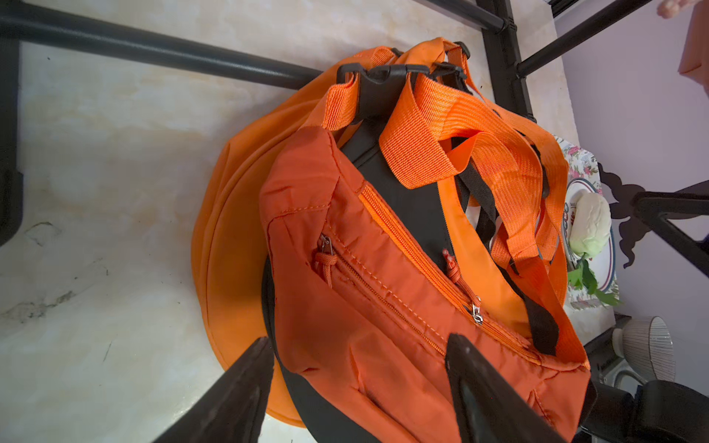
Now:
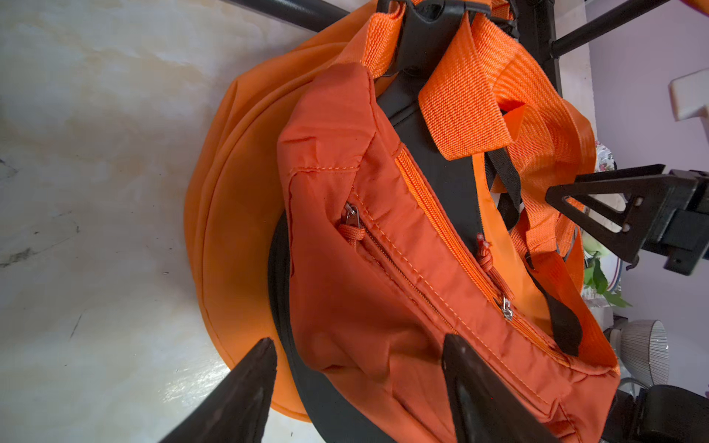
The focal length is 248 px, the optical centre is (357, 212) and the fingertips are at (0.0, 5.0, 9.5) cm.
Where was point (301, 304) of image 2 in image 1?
[282, 320]
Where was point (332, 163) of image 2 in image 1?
[306, 204]
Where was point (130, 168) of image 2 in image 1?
[147, 219]
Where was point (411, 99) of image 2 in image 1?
[373, 142]
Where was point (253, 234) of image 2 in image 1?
[247, 265]
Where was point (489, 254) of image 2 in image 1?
[455, 267]
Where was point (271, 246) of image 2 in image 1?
[263, 274]
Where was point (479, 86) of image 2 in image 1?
[422, 131]
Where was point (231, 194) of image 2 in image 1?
[228, 234]
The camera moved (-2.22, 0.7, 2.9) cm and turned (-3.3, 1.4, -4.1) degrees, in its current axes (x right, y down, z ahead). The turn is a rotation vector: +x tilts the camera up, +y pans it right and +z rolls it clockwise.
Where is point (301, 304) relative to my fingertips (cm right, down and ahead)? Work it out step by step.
In image 1: (282, 320)
Lens distortion: small
Without the rotation = (282, 320) rotated by (3.3, -1.4, 4.1) degrees = (270, 298)
Shift in x = 270 − 301 = -31 px
Pixels from centre = 270 − 357 = -87 px
Depth = (focal length × move right − pixels from centre × move ahead) ÷ shift = (248 × (-2.22) − (-87) × 2.9) ÷ (-31) = (-550.56 − (-252.3)) ÷ (-31) = -298.26 ÷ (-31) = 9.6 cm
Right of the camera ≈ -2.2 cm
Down from the camera ≈ 3.3 cm
Offset = (right, down, depth) − fingertips = (-2.2, 3.3, 9.6) − (0.0, 5.0, 9.5) = (-2.2, -1.7, 0.1) cm
Is that point where the fingertips would close? maybe
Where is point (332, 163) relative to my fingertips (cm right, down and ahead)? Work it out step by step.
In image 1: (306, 204)
Lens distortion: small
Without the rotation = (306, 204) rotated by (3.3, -1.4, 4.1) degrees = (301, 186)
Shift in x = 301 − 332 = -31 px
Pixels from centre = 301 − 357 = -56 px
Depth = (focal length × move right − pixels from centre × move ahead) ÷ shift = (248 × (-2.22) − (-56) × 2.9) ÷ (-31) = (-550.56 − (-162.4)) ÷ (-31) = -388.16 ÷ (-31) = 12.5 cm
Right of the camera ≈ -1.2 cm
Down from the camera ≈ -2.3 cm
Offset = (right, down, depth) − fingertips = (-1.2, -2.3, 12.5) − (0.0, 5.0, 9.5) = (-1.2, -7.3, 3.0) cm
Is that point where the fingertips would close? no
